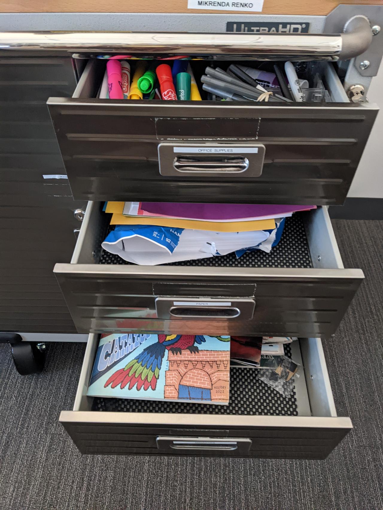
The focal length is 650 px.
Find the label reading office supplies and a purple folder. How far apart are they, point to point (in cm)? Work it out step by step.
Label reading office supplies: pixel (216, 150), depth ≈ 84.7 cm
Purple folder: pixel (218, 209), depth ≈ 101.4 cm
Difference across the image ≈ 6.7 cm
Depth difference = 101.4 - 84.7 = 16.7 cm
Total distance = √(difference across the image² + depth difference²) = √(6.7² + 16.7²) = 18.0 cm
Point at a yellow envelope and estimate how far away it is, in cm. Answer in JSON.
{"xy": [197, 223], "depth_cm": 99.9}
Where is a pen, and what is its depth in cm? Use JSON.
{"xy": [235, 88], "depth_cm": 93.9}
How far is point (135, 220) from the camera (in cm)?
99.7
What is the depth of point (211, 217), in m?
1.001
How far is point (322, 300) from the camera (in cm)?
94.0
